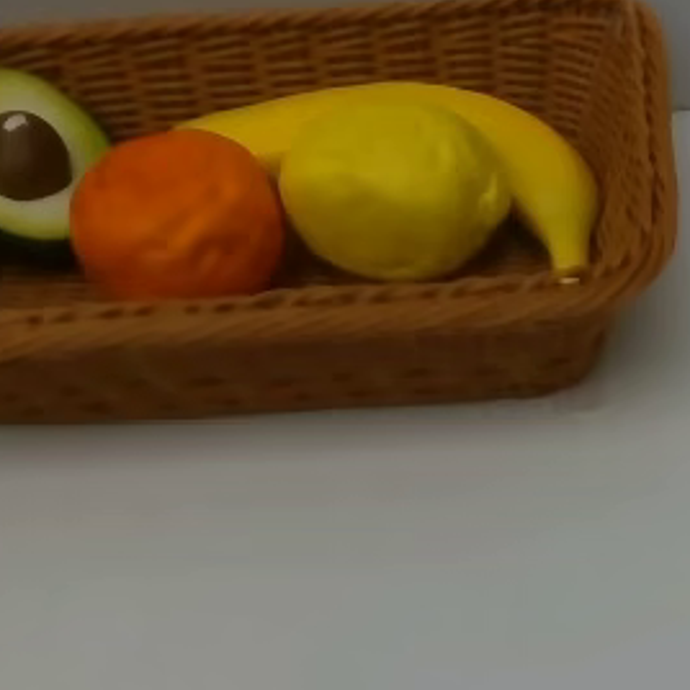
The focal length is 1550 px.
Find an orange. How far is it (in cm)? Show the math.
Position in the image: (176, 214)
Edges: (70, 213), (281, 213)
Size in pixels = 281 - 70 = 211 px
True size ≈ 7.3 cm
Depth = focal length × true size / size in pixels = 1550 × 7.3 / 211 = 53.6 cm
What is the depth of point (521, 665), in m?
0.474
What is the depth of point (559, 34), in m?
0.615
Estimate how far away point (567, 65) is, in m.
0.619
